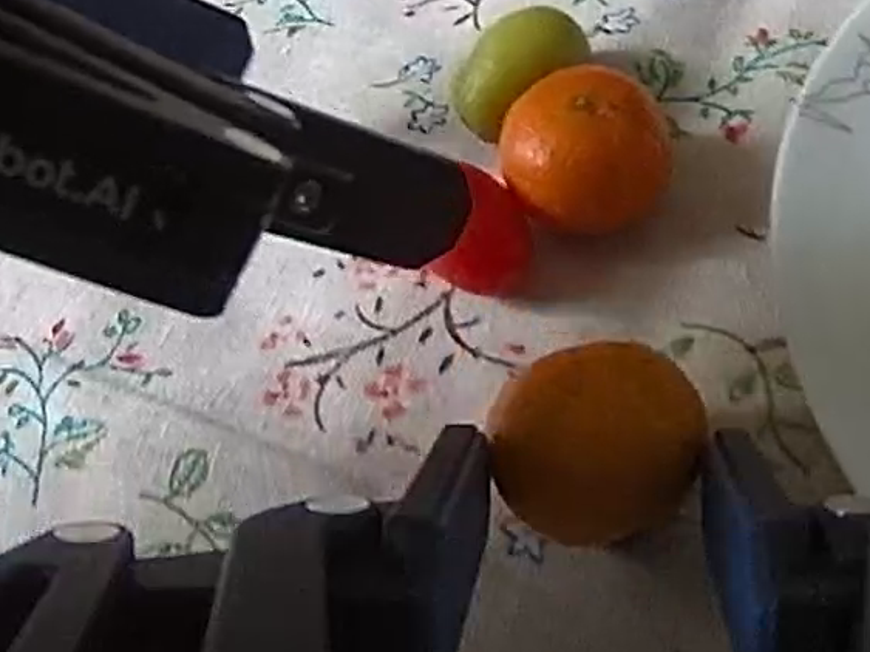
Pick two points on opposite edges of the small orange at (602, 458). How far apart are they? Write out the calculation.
Actual size ~ 2.6 cm
Edges: (580, 344), (620, 544)
Size in pixels = sqrt((620 - 580)**2 + (544 - 344)**2) = 204 px
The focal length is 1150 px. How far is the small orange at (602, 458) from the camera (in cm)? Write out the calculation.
Depth = focal length * actual size / size in pixels = 1150 * 2.6 / 204 = 14.7 cm
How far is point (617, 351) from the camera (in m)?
0.142
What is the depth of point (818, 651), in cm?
9.4
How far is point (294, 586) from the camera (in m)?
0.081
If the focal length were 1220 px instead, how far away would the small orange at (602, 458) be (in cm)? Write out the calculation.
Depth = focal length * actual size / size in pixels = 1220 * 2.6 / 204 = 15.5 cm
